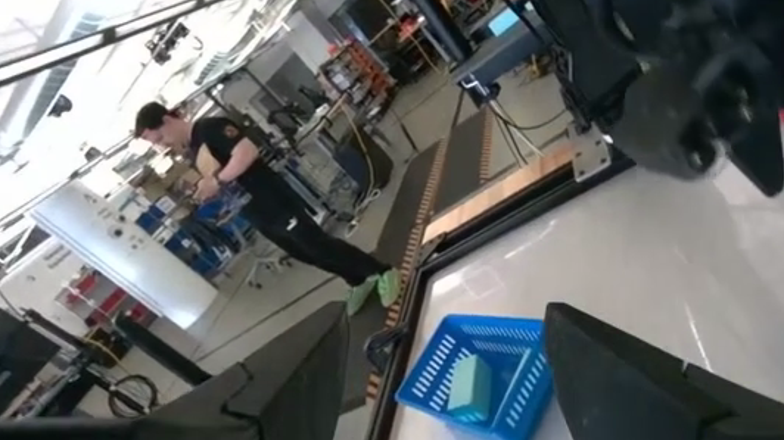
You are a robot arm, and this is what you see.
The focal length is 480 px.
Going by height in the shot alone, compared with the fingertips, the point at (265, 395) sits lower.
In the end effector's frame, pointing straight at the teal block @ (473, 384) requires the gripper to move down.
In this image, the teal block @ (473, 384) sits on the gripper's right.
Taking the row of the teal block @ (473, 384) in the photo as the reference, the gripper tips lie above it.
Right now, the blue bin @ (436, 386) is 44.3 cm from the gripper tips.
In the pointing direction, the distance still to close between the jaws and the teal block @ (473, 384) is 30.3 cm.
